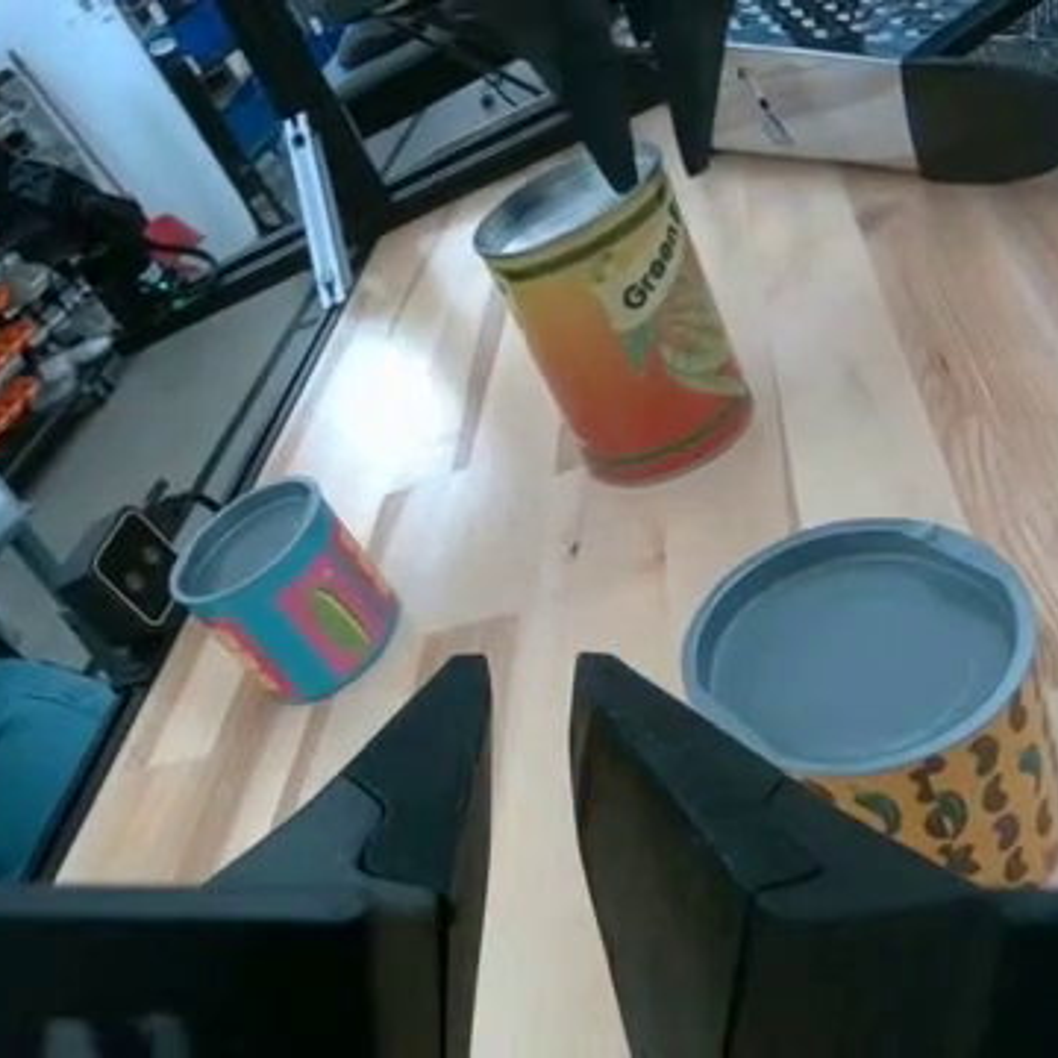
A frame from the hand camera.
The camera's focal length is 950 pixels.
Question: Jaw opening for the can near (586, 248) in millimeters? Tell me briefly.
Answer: 64 mm, roughly.

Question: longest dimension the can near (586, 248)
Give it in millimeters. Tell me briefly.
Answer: I'd say 116 mm.

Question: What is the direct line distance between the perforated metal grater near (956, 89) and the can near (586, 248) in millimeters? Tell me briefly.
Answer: Around 198 mm.

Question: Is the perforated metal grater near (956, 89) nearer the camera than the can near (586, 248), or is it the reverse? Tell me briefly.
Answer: The can, it seems.

